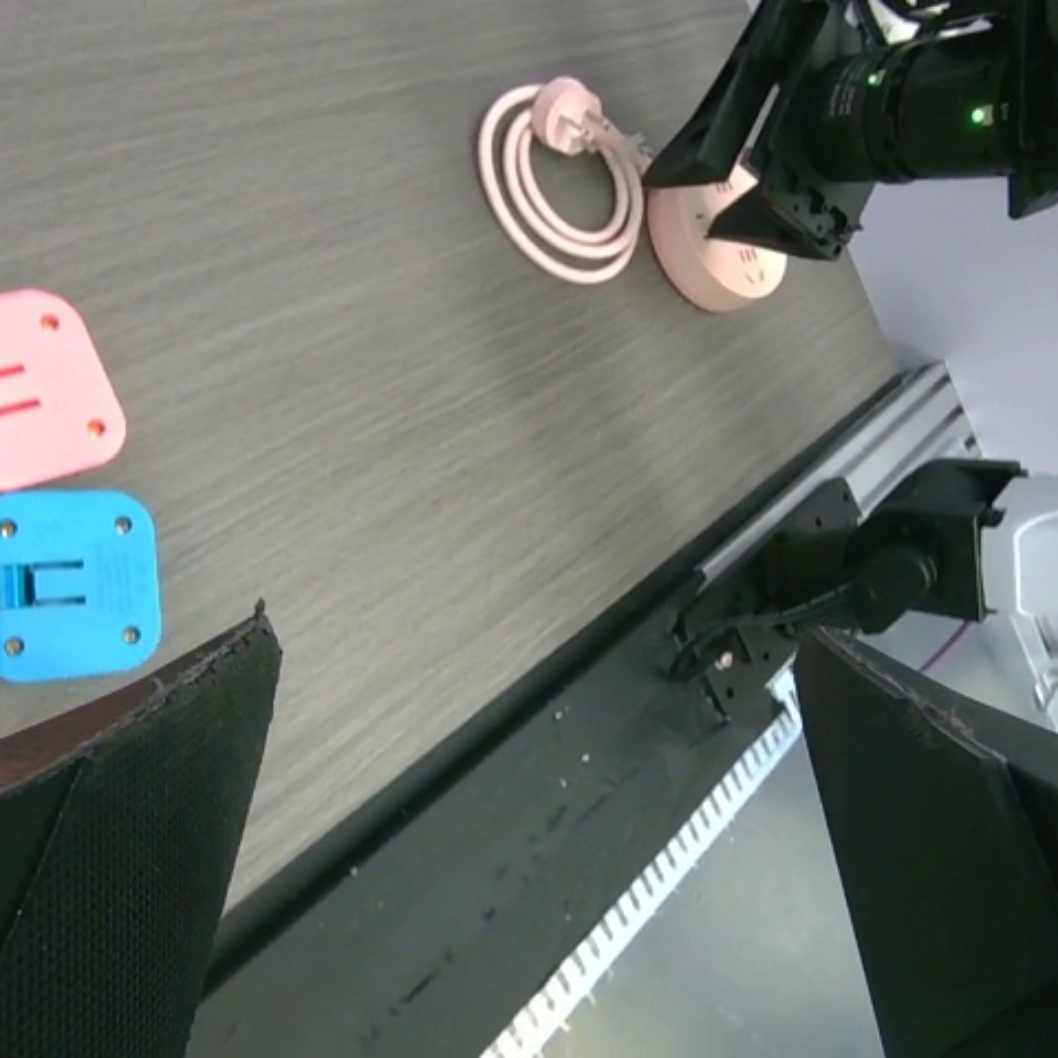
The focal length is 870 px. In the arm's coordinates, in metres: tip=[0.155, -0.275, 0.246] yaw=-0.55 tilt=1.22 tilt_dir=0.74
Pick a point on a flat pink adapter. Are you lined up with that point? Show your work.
Flat pink adapter: at (7, 386)
Where the gripper would land if it went straight down: (179, 700)
Error right in the image ≈ -0.073 m
Error up in the image ≈ 0.102 m
Image right, in the arm's axes = (cos(yaw), sin(yaw)) = (cos(-0.55), sin(-0.55)) = (0.853, -0.523)
Image up, in the arm's axes = (-sin(yaw), cos(yaw)) = (0.523, 0.853)
Move = error right × image right + error up × image up = -0.073 × (0.853, -0.523) + 0.102 × (0.523, 0.853) = (-0.009, 0.125) m
New position = tip + move = (0.155, -0.275) + (-0.009, 0.125) = (0.146, -0.150) m
Distance to move = √((-0.009)² + 0.125²) = 0.125 m
Lined up (within 0.02 m)? 0.125 ≥ 0.02, so no
